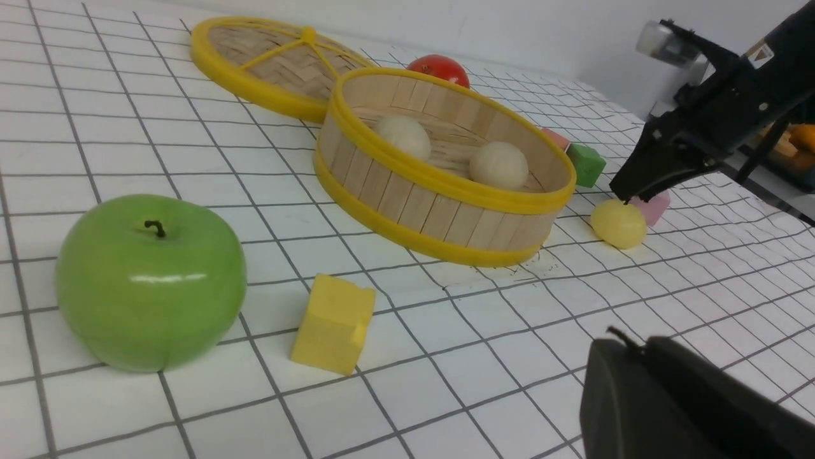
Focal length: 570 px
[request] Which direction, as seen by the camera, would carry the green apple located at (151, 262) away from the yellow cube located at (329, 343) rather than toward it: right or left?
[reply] Left
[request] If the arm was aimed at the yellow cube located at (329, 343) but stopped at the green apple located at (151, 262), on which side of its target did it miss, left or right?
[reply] Left
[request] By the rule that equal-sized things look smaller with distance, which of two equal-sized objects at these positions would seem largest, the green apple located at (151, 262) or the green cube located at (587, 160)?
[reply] The green apple
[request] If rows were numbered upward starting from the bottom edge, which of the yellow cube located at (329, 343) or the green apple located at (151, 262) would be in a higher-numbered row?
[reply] The green apple
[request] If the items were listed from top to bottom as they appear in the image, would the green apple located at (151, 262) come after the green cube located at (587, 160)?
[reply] Yes
